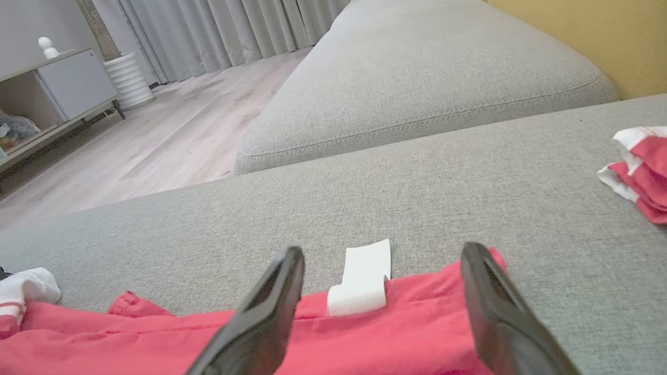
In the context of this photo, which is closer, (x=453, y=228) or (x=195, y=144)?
(x=453, y=228)

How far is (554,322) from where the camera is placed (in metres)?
0.144

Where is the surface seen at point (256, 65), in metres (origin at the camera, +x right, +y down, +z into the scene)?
(-0.643, -1.024, 3.513)

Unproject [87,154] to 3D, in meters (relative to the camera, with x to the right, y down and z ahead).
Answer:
(-1.394, -0.178, 2.382)

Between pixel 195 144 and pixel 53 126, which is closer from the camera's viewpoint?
pixel 195 144

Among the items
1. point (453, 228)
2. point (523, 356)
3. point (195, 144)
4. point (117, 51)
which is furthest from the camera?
point (117, 51)

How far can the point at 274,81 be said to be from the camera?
2.740 meters

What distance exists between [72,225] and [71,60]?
2.725 m

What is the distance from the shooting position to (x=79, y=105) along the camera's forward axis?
263.5 centimetres

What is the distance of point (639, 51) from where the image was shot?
46.6 cm

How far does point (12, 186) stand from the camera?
2244mm

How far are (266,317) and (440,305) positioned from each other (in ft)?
0.319

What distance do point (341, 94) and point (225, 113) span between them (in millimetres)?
1817

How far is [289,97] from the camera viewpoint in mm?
703

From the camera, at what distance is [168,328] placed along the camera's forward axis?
0.629 feet

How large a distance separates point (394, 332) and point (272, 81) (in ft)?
8.998

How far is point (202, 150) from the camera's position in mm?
1844

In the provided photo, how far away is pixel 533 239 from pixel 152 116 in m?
2.961

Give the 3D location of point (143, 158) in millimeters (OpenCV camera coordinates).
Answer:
(-901, -131, 1985)

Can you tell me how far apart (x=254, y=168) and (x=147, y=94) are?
308.9 centimetres

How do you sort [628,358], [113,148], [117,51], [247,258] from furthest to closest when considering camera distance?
[117,51]
[113,148]
[247,258]
[628,358]

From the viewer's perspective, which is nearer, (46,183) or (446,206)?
(446,206)

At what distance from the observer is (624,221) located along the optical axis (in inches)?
7.06
